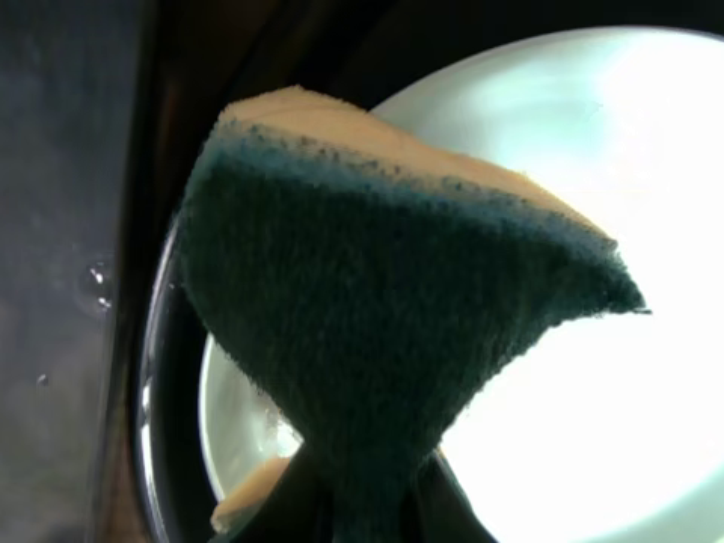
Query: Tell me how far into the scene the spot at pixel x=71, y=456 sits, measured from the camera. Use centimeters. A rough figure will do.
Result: 14 centimetres.
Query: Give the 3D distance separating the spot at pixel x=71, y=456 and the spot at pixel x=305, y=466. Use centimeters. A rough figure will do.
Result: 11 centimetres.
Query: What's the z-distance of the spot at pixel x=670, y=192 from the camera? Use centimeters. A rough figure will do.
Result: 13 centimetres.
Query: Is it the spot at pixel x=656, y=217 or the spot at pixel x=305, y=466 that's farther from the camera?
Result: The spot at pixel x=656, y=217.
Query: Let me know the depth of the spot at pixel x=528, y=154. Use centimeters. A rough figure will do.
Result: 12 centimetres.
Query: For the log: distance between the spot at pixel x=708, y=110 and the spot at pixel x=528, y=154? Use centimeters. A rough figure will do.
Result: 5 centimetres.
